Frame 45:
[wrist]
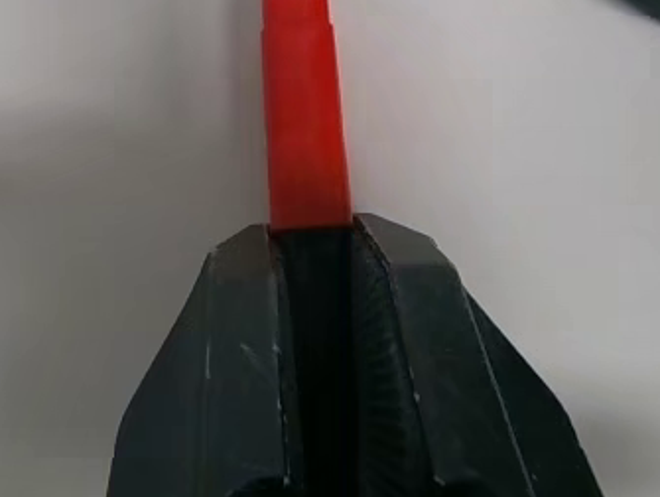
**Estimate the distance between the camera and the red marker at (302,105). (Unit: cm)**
around 9.6 centimeters

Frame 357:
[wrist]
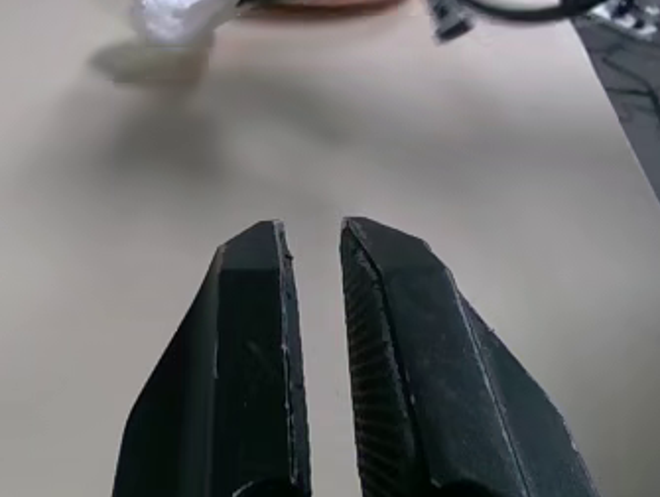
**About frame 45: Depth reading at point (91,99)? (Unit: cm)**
around 10.3 centimeters

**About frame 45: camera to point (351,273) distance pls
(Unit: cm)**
around 8.9 centimeters

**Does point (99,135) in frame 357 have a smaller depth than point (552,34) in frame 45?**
no

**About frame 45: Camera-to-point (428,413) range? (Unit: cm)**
around 6.6 centimeters

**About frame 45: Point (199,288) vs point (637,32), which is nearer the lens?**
point (199,288)

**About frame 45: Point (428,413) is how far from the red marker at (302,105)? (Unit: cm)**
around 4.5 centimeters

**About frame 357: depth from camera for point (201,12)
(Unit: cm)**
around 32.2 centimeters

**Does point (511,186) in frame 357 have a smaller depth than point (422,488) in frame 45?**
no

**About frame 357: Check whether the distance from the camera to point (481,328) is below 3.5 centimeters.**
no

